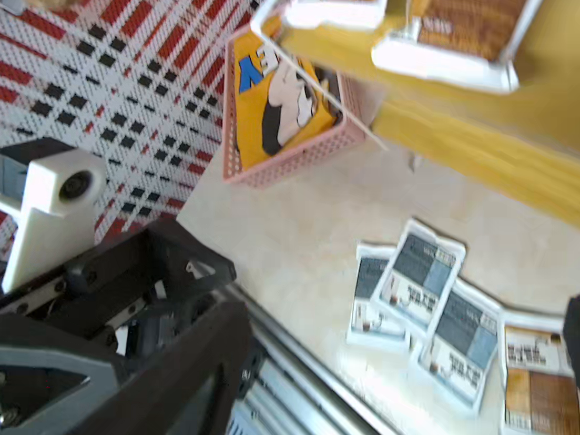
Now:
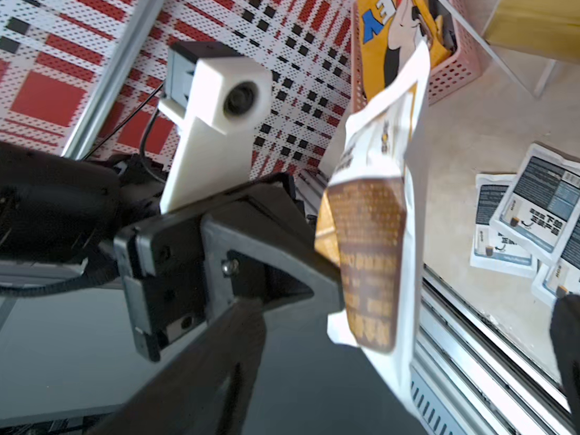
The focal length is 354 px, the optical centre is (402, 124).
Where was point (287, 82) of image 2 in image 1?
[137, 127]
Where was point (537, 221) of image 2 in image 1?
[414, 299]
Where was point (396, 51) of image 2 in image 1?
[277, 109]
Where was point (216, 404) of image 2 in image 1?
on the gripper
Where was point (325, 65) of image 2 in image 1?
[189, 107]
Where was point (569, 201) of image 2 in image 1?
[441, 278]
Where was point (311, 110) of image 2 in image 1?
[166, 158]
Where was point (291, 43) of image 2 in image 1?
[145, 82]
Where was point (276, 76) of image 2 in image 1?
[121, 120]
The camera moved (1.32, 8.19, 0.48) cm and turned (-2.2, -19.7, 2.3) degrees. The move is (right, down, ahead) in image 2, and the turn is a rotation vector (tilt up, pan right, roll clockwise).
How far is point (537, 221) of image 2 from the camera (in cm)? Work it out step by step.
Match in image 1: (414, 299)
Lens distortion: small, but non-square pixels can throw off triangulation
Estimated depth ≈ 44.7 cm
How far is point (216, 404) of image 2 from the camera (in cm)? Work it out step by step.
Match in image 1: it moves with the camera, so can't triangulate
Estimated depth ≈ 8.4 cm
